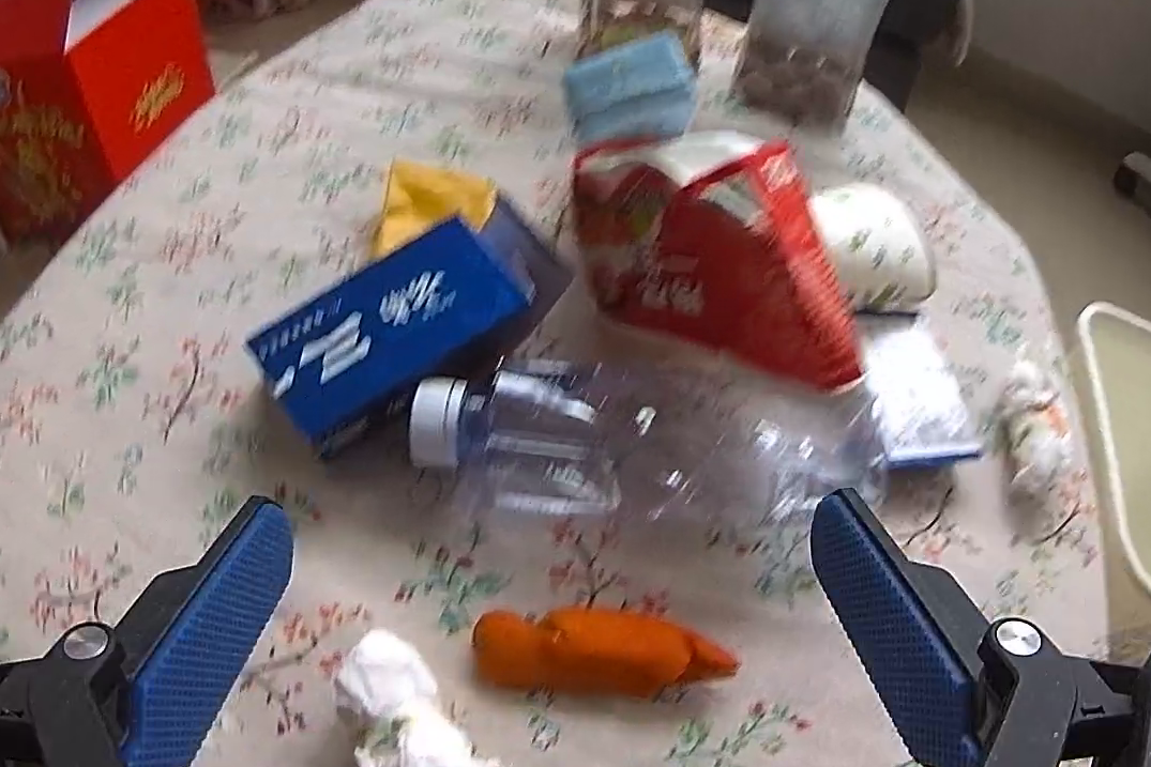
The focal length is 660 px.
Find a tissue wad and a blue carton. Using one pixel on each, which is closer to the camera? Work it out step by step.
Tissue wad: pixel (419, 765), depth ~ 15.9 cm
Blue carton: pixel (348, 359), depth ~ 24.8 cm
Compare the depths: 15.9 < 24.8
Closer to the camera: tissue wad
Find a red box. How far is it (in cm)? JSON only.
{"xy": [57, 89], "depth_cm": 51.7}
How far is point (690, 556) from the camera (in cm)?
24.0
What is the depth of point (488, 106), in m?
0.47
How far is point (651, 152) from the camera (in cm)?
21.7
